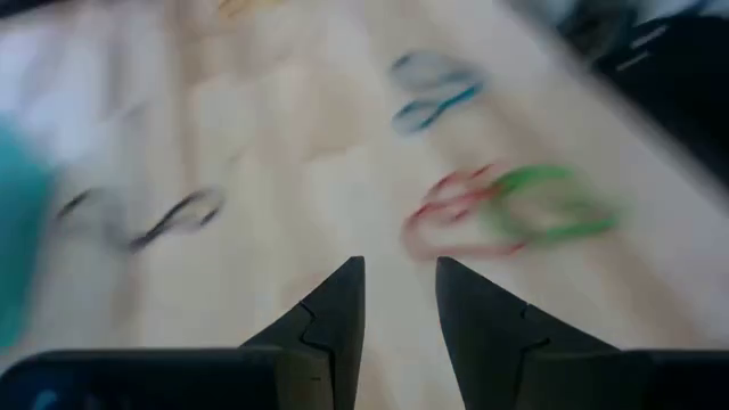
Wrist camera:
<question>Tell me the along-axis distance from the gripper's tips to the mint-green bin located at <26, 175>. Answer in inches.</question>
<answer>7.2 inches</answer>
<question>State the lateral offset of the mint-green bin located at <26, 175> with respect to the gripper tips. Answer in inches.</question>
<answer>11.0 inches left</answer>
